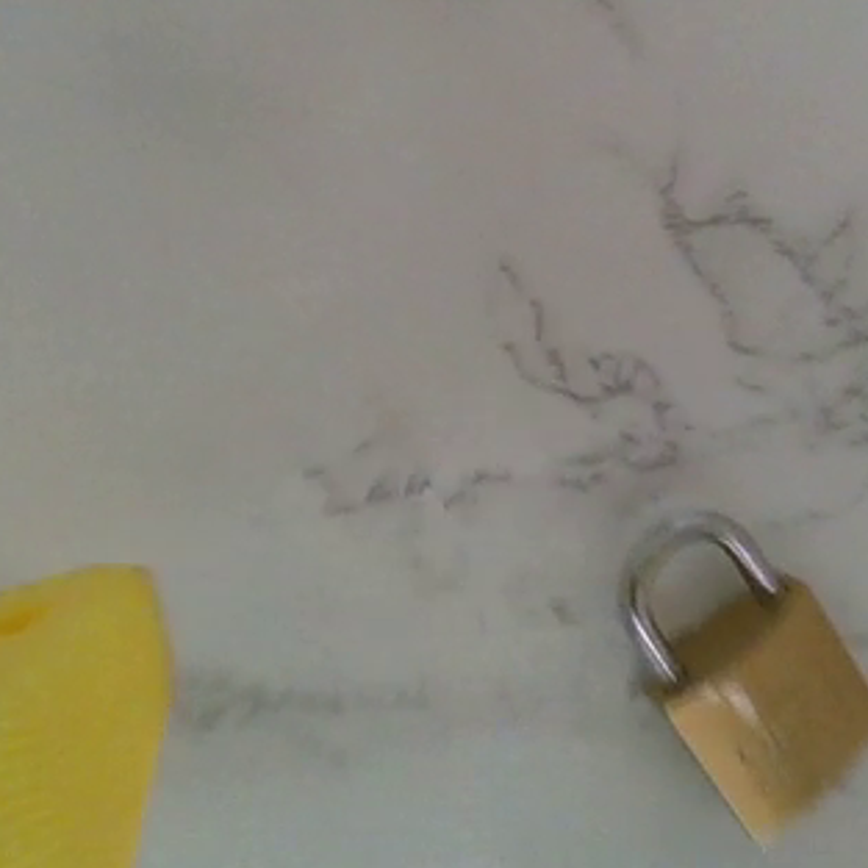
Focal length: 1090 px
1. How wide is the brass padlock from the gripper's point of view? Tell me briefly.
Approximately 2.4 cm.
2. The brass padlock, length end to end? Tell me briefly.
About 4.0 cm.
